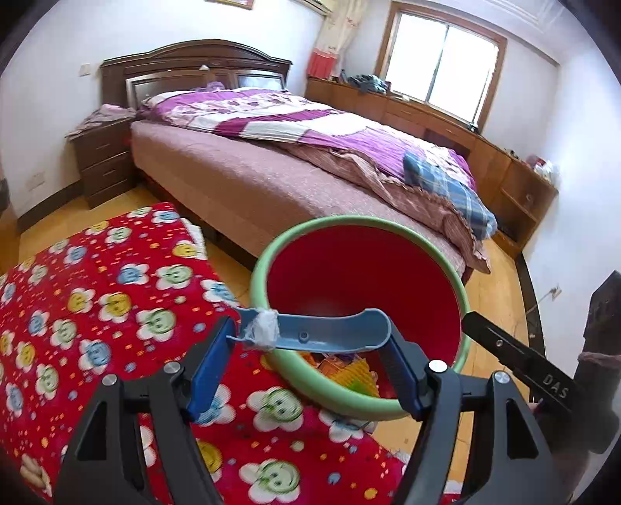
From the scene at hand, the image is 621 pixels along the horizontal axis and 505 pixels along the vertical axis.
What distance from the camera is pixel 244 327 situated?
109mm

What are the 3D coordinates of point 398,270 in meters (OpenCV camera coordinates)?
(0.129, 0.020, 0.323)

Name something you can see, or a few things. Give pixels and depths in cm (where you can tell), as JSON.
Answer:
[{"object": "nightstand", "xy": [105, 163]}, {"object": "bed", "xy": [311, 155], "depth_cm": 78.5}, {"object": "red flowered blanket", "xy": [97, 303]}]

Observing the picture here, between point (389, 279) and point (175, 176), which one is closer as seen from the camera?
point (389, 279)

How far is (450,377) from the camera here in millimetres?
61

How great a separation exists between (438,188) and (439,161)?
0.871m

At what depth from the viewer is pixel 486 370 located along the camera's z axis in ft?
2.453

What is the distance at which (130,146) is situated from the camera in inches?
43.85

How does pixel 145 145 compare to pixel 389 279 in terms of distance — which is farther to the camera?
pixel 145 145

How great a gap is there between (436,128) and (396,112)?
1.694ft

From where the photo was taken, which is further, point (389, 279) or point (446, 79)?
point (446, 79)

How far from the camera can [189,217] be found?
103.2 cm

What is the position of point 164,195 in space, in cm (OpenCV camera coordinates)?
(-79.6, -34.0, 112.8)

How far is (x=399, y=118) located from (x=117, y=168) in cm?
282.5

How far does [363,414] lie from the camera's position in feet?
0.461

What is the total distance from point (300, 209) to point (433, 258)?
1.370 ft

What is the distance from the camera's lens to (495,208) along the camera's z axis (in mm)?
1872

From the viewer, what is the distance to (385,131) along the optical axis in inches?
58.80
